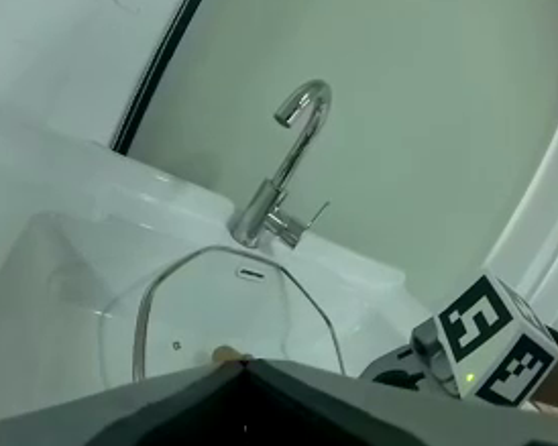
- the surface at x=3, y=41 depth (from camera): 27.7 cm
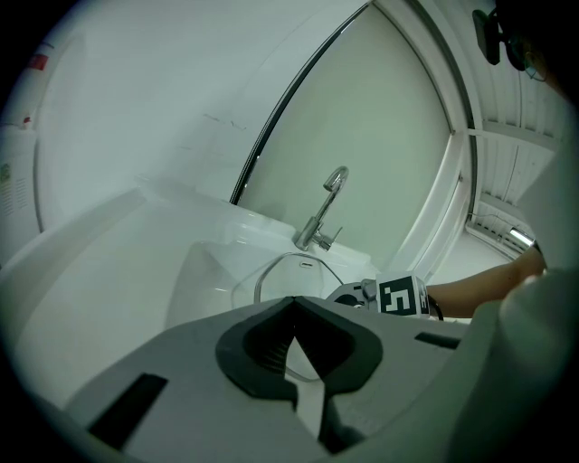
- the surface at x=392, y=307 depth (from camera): 14.8 cm
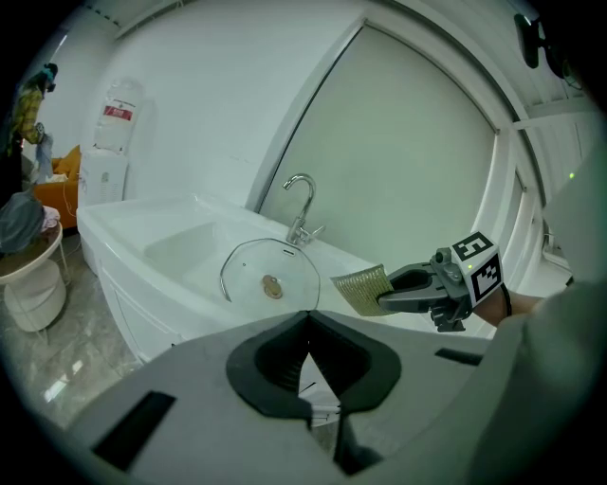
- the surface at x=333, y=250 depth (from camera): 65.4 cm
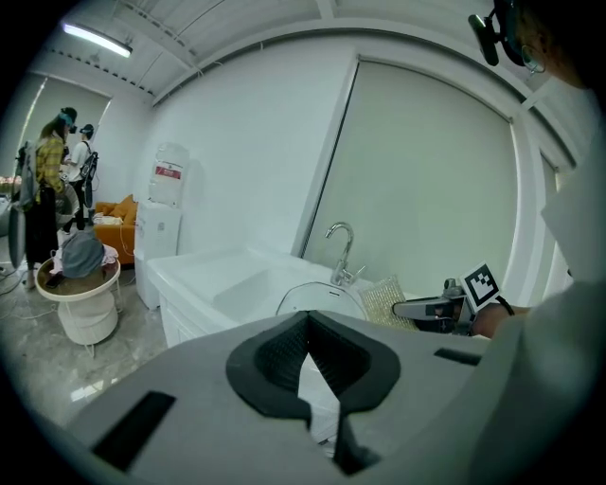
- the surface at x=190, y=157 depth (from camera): 95.9 cm
